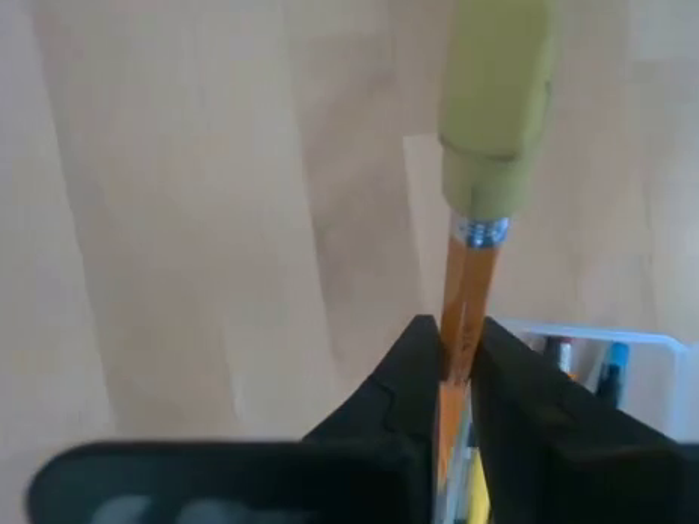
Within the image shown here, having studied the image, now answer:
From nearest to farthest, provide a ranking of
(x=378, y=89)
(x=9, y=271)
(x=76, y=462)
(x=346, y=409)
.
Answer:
1. (x=76, y=462)
2. (x=346, y=409)
3. (x=9, y=271)
4. (x=378, y=89)

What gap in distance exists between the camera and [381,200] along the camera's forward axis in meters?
0.217

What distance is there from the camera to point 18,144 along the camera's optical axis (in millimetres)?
186

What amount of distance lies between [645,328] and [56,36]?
303mm

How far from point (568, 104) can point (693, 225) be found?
4.18 inches

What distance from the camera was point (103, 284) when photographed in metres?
0.194

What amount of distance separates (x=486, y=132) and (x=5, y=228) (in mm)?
188

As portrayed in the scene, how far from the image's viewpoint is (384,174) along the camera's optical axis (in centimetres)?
21.7

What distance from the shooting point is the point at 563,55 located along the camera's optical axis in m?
0.233

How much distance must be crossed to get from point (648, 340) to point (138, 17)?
28.9cm

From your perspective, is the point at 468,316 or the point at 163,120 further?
the point at 163,120

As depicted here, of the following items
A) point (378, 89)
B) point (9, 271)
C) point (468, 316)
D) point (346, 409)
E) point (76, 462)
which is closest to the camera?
point (76, 462)

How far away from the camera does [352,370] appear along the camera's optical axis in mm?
218

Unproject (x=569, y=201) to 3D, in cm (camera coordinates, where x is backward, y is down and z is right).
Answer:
(-23.9, -3.1, 11.3)

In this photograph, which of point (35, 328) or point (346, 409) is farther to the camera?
point (35, 328)

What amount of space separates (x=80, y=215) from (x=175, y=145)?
43 millimetres

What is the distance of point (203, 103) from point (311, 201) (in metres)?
0.057

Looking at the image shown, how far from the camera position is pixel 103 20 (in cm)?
19.0

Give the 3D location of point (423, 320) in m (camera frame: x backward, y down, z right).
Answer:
(-0.097, 0.012, 0.015)

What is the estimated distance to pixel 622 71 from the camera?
9.52 inches

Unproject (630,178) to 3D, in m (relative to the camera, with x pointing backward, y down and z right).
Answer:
(-0.247, -0.045, 0.151)

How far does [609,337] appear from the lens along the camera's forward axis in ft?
0.819

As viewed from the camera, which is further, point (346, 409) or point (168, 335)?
point (168, 335)
